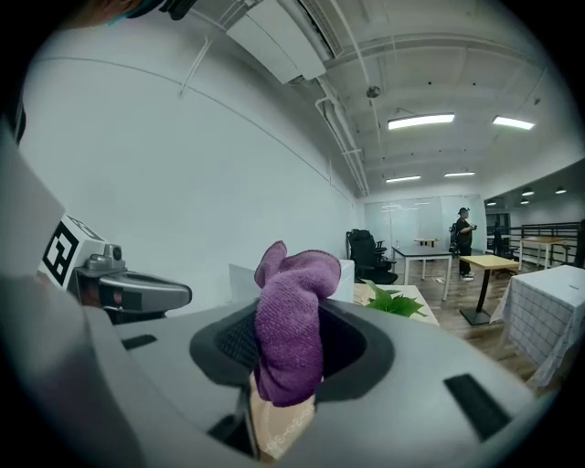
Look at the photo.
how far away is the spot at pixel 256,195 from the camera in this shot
about 1.07 m
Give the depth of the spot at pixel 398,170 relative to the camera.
about 4.05 m
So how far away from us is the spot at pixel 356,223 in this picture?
about 4.77 m
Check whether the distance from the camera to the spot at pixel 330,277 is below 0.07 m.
nope
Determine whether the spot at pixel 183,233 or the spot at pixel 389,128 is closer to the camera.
the spot at pixel 183,233
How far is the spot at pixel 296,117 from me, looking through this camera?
about 1.68 m
